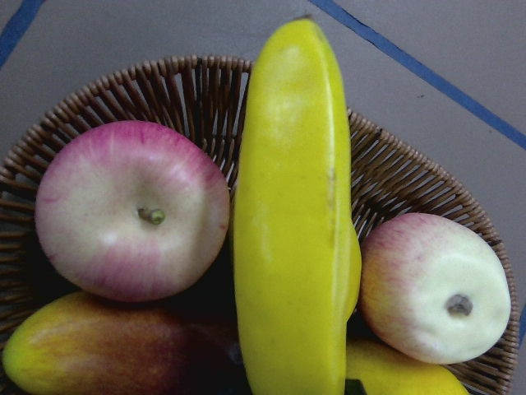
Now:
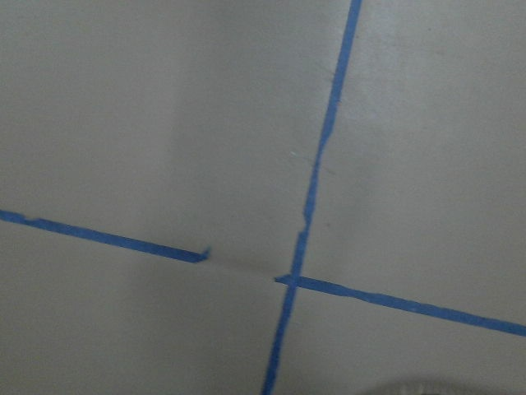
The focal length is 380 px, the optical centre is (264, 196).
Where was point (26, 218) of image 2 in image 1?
out of view
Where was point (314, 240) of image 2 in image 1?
out of view
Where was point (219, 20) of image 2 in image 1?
out of view
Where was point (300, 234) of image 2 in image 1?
out of view
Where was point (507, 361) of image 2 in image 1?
[367, 76]
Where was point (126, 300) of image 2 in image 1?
out of view
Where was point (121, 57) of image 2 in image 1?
out of view
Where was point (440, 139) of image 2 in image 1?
out of view
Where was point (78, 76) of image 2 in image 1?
out of view
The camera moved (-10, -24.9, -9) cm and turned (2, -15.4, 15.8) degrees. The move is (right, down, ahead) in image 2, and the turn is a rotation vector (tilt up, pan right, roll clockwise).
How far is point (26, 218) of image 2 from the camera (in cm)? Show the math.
Same point in image 1: out of view, so can't triangulate
Depth ≈ 37.1 cm
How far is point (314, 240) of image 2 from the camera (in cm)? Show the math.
Same point in image 1: out of view, so can't triangulate
Depth ≈ 35.5 cm
